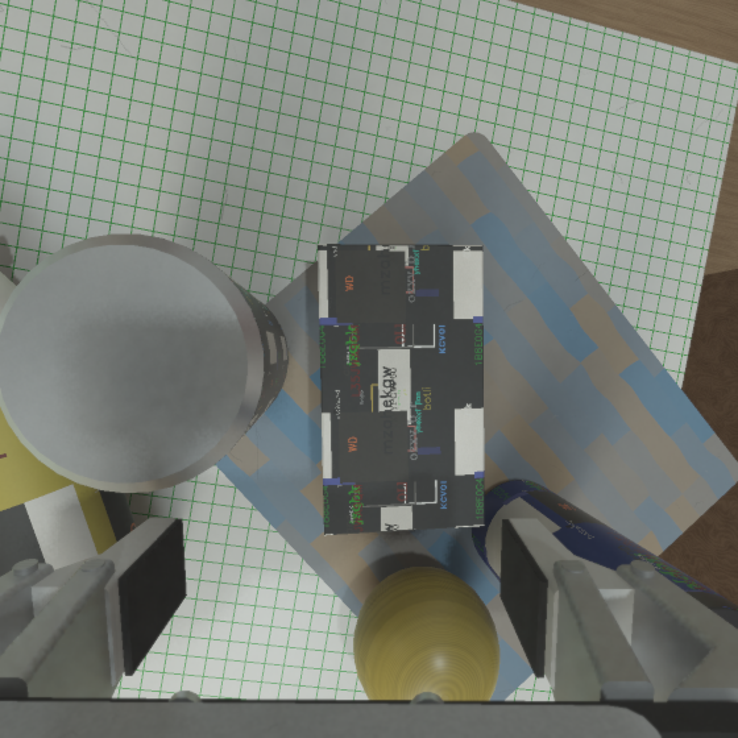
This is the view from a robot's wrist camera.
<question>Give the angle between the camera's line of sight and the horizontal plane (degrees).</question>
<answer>83°</answer>
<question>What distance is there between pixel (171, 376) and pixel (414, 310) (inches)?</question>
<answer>4.4 in</answer>
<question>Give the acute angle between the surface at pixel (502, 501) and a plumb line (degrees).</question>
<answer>0°</answer>
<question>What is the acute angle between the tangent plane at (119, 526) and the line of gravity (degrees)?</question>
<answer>9°</answer>
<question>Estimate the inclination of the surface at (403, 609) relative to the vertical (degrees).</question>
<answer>27°</answer>
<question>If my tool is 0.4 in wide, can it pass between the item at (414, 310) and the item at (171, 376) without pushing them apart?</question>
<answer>yep</answer>
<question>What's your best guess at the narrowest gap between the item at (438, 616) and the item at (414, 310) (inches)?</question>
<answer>0.9 in</answer>
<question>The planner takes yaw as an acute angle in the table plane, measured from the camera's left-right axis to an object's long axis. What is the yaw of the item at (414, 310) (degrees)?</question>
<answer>89°</answer>
